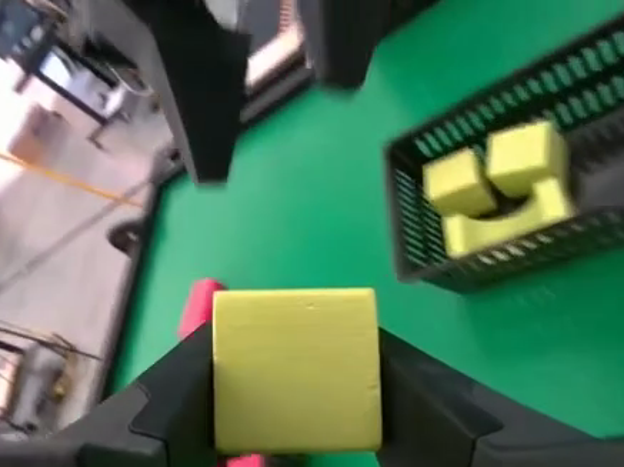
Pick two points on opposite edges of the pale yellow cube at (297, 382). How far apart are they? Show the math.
True size: about 3.0 cm
Edge pixels: (297, 290), (297, 453)
Size in pixels = 453 - 290 = 163 px
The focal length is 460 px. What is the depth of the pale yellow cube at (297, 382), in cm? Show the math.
Distance from the camera = focal length * true size / size in pixels = 460 * 3.0 / 163 = 8.5 cm
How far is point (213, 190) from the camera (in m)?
0.584
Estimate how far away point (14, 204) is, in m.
4.793
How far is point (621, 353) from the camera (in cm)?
21.5
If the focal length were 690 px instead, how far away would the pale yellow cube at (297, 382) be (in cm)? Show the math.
Distance from the camera = focal length * true size / size in pixels = 690 * 3.0 / 163 = 12.7 cm
